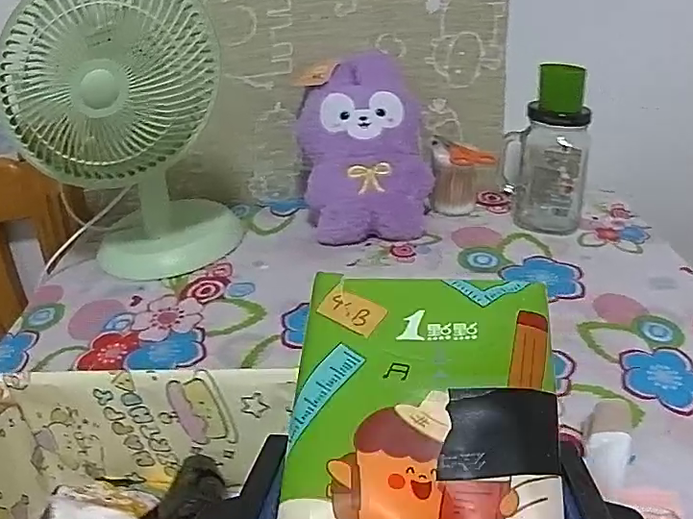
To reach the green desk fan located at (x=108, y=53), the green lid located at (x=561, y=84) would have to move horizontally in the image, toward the left.
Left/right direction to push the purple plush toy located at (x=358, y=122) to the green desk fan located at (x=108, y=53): left.
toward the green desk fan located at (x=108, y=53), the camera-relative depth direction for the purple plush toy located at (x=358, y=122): closer
